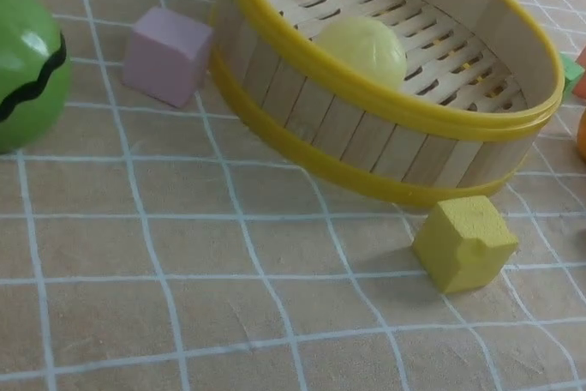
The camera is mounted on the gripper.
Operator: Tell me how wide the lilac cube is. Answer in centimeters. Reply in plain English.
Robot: Looks like 4.1 centimetres.
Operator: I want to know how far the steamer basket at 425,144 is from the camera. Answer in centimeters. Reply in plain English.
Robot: I'd say 41.2 centimetres.
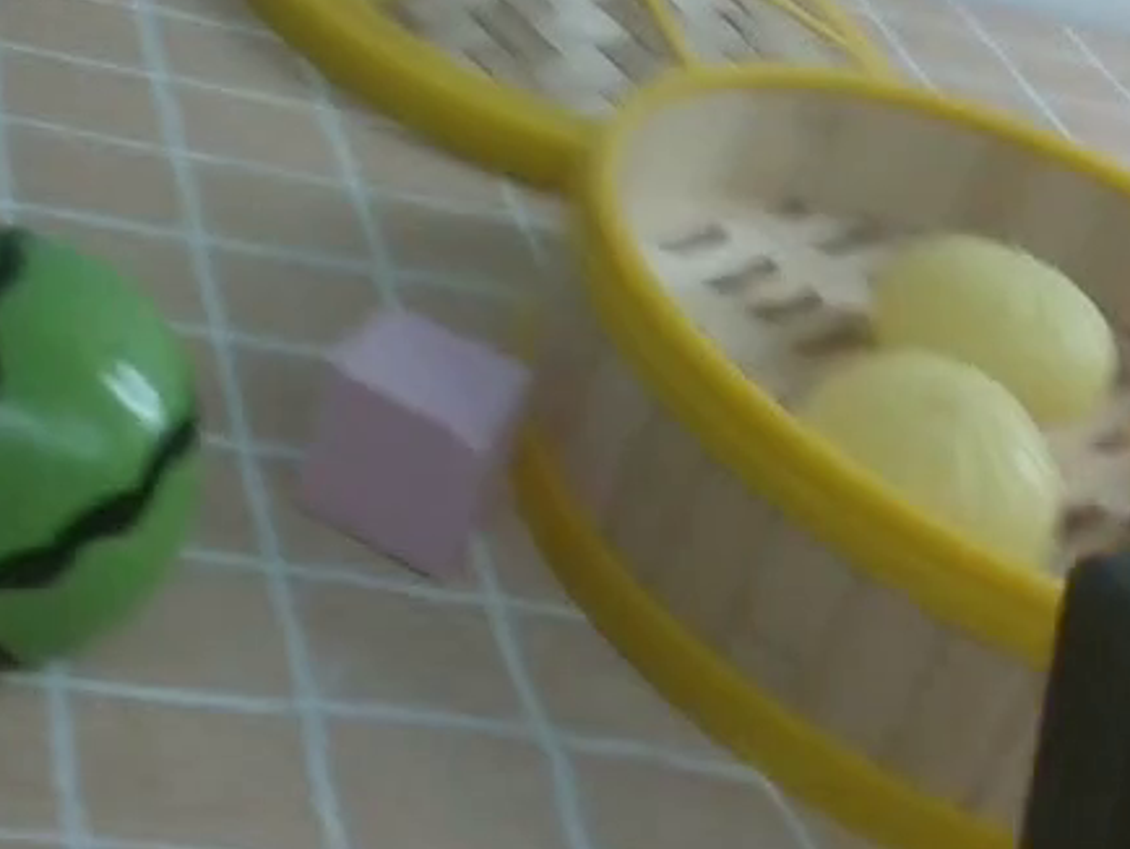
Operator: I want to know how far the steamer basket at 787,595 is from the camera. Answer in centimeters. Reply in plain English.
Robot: I'd say 45.8 centimetres.
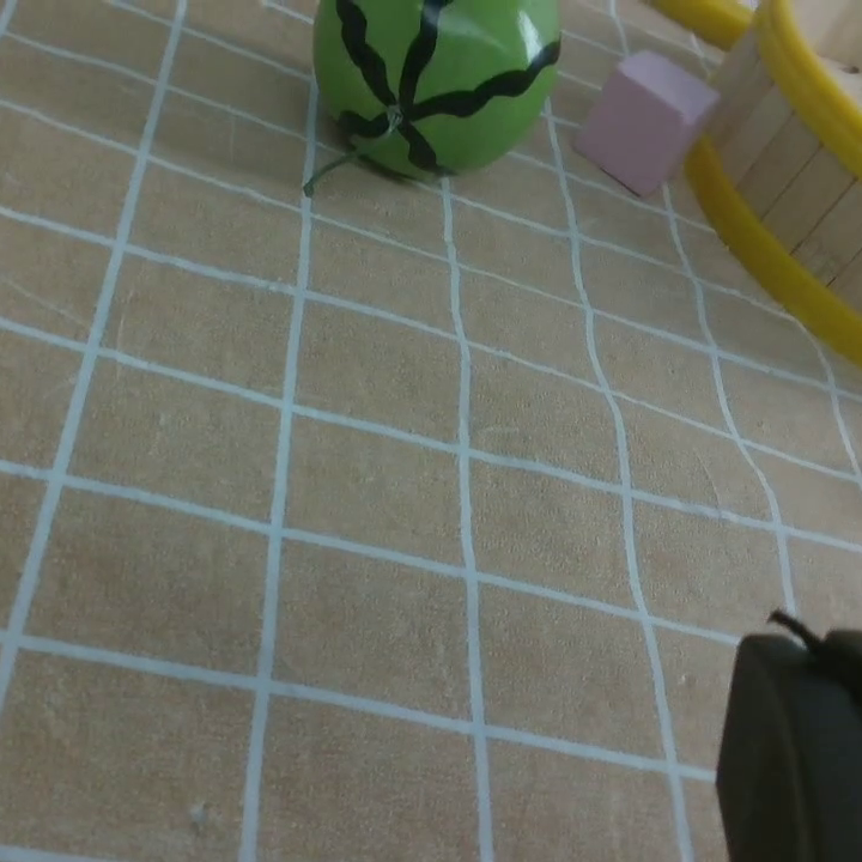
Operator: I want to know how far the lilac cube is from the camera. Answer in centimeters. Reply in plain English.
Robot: I'd say 39.6 centimetres.
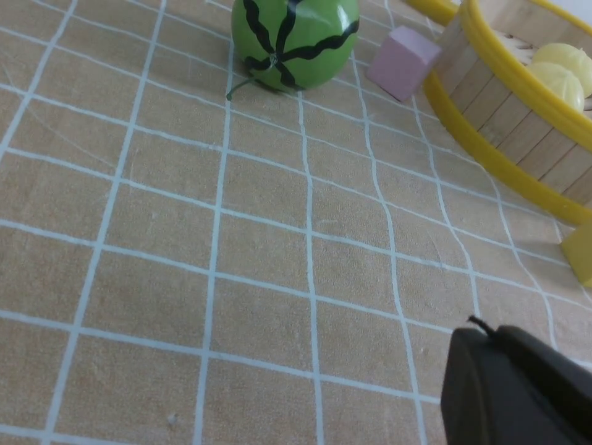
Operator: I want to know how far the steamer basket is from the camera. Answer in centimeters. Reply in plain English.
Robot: I'd say 37.6 centimetres.
